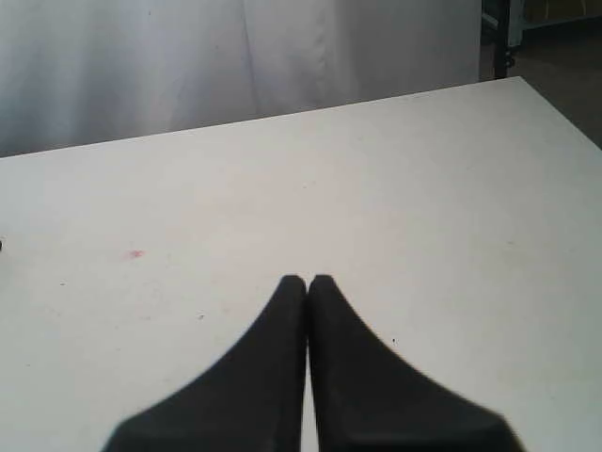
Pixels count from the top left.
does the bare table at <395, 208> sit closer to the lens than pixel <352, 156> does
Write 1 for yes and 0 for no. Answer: 1
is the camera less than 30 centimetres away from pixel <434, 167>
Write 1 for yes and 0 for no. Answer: 0
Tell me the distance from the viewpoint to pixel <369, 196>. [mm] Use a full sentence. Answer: Pixel <369, 196> has a depth from the camera of 491 millimetres.
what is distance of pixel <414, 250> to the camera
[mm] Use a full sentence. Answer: The z-distance from the camera to pixel <414, 250> is 408 millimetres.
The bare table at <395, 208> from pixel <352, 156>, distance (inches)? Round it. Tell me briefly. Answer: Straight-line distance, the bare table at <395, 208> to pixel <352, 156>: 5 inches.
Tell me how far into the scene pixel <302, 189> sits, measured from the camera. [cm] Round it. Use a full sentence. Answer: The depth of pixel <302, 189> is 52 centimetres.
